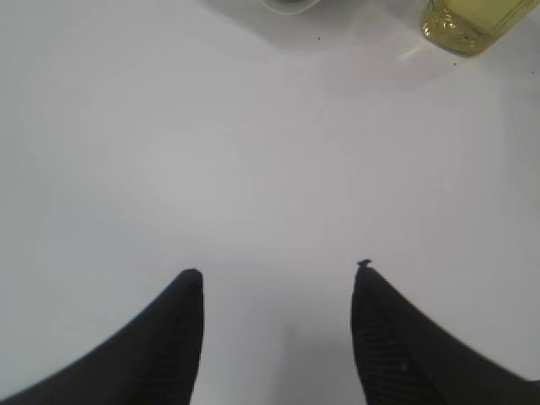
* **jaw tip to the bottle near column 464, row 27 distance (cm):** 30.1
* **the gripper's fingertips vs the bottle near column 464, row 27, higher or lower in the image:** lower
